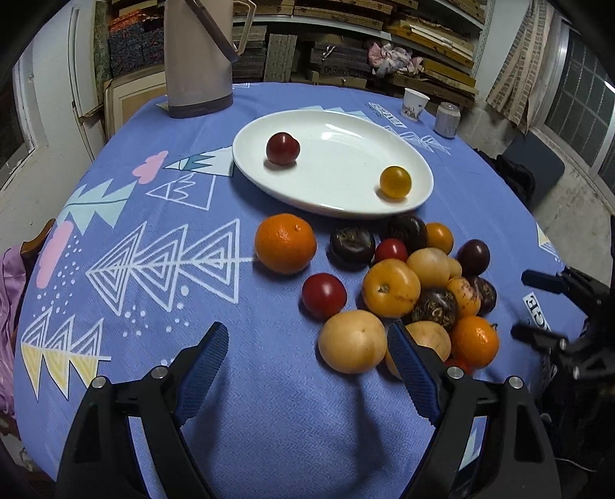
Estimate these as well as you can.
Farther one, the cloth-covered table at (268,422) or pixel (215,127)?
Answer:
Between the cloth-covered table at (268,422) and pixel (215,127), the object deeper in the scene is pixel (215,127).
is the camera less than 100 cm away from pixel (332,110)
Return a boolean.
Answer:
true
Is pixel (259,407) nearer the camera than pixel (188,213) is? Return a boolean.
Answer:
true
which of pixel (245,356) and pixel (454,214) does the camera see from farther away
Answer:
Measured from the camera, the farther of pixel (245,356) and pixel (454,214) is pixel (454,214).
